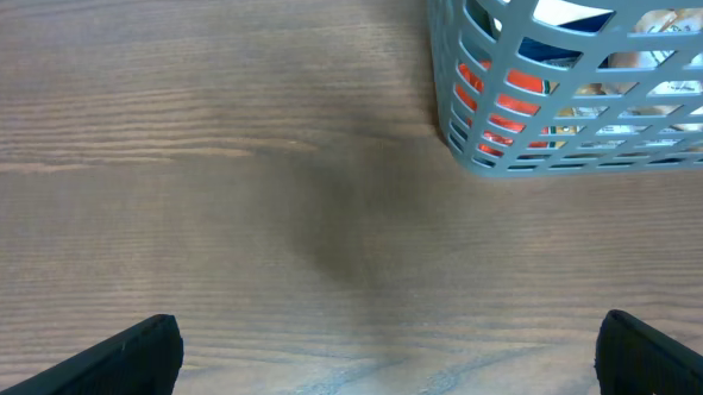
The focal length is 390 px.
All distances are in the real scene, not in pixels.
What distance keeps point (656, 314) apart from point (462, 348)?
15.6 centimetres

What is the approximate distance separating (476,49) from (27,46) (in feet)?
1.585

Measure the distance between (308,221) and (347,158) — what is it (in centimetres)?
6.8

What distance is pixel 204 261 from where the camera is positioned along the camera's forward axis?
33.4cm

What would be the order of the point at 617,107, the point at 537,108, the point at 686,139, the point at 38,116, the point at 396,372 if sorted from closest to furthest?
the point at 617,107
the point at 537,108
the point at 686,139
the point at 396,372
the point at 38,116

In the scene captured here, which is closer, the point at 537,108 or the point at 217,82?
the point at 537,108

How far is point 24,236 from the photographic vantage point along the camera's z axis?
0.354m

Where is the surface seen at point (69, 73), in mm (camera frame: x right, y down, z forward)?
(-295, -130, 411)

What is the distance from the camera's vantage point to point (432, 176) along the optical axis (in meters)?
0.345

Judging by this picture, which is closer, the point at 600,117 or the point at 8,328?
the point at 600,117

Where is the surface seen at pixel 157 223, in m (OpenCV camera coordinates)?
(-0.173, 0.023, 0.349)

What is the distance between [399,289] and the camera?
12.40 inches

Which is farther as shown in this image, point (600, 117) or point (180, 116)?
point (180, 116)

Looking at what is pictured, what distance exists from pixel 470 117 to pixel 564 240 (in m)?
0.156

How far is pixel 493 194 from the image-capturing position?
1.100 ft

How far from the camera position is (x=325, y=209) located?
1.122ft

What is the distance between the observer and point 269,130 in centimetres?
37.2

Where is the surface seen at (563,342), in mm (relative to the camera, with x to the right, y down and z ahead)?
(165, 113, 293)

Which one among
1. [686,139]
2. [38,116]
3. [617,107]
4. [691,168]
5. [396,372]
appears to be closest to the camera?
[617,107]

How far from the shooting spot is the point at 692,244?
1.013 feet

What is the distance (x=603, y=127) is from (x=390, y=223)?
0.173 meters

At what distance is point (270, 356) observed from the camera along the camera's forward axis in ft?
1.003

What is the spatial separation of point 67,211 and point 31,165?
6.6 cm
